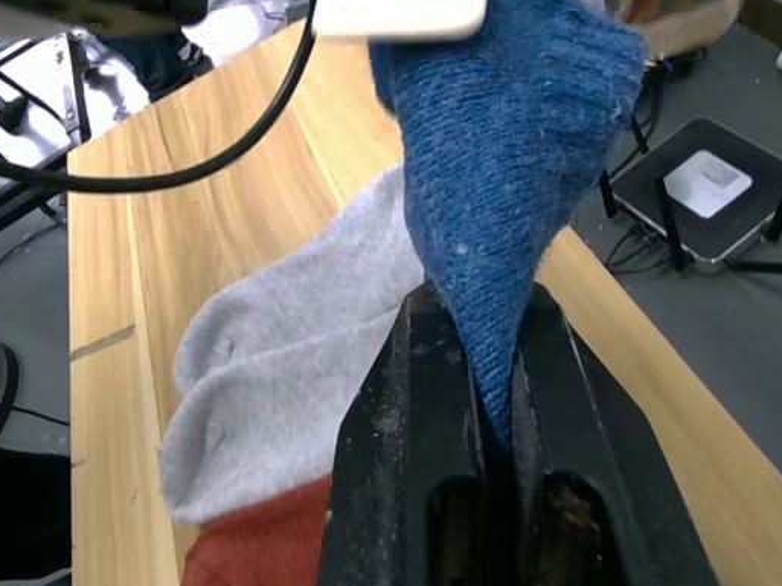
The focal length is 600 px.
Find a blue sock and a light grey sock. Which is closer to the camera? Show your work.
Blue sock: at (512, 112), depth ≈ 8.5 cm
Light grey sock: at (278, 351), depth ≈ 31.8 cm
Comparison: 8.5 < 31.8
Answer: blue sock
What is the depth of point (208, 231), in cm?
41.8
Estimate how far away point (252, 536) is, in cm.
26.3
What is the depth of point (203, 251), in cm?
40.7
